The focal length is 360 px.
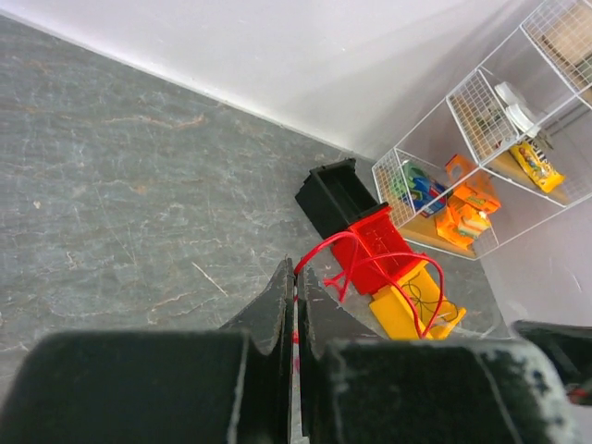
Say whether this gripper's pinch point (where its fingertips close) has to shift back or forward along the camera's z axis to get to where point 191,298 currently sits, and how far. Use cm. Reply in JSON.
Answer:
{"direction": "forward", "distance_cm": 33.5}

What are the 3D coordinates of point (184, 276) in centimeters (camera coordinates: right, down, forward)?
(-16.1, 7.3, 49.6)

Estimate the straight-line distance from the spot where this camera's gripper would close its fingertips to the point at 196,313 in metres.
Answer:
0.369

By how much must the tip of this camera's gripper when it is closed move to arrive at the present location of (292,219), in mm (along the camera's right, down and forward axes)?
(-14, -25, 511)

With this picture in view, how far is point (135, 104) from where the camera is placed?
0.609 metres

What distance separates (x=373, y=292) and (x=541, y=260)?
474 millimetres

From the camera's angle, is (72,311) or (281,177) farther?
(281,177)

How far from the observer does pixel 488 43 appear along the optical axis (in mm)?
718

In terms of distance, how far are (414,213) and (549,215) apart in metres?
0.328

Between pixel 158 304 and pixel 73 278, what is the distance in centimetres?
10.1

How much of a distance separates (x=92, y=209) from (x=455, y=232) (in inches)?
30.23

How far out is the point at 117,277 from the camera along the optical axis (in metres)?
0.448

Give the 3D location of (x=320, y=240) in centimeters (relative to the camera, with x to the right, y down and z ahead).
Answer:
(3.5, 3.2, 67.3)

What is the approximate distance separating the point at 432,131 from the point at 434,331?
509 mm

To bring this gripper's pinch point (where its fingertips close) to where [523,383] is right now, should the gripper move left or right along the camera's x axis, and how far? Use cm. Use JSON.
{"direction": "right", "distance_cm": 2.1}

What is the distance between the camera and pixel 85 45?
0.618 metres

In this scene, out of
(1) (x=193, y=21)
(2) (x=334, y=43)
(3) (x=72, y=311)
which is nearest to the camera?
(3) (x=72, y=311)

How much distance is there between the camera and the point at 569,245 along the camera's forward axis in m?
0.804

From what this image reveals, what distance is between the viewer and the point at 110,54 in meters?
0.638

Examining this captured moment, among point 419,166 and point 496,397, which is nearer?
point 496,397

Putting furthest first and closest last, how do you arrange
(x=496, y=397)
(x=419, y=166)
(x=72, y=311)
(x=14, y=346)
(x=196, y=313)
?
(x=419, y=166) → (x=196, y=313) → (x=72, y=311) → (x=14, y=346) → (x=496, y=397)

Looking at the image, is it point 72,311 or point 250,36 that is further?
point 250,36

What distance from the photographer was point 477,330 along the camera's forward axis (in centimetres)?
78.7

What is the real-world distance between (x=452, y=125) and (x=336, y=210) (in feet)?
1.509

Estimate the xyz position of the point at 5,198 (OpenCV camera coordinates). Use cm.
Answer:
(-35.3, -2.9, 42.7)

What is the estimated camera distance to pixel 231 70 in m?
0.710

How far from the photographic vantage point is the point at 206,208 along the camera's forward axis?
0.574 meters
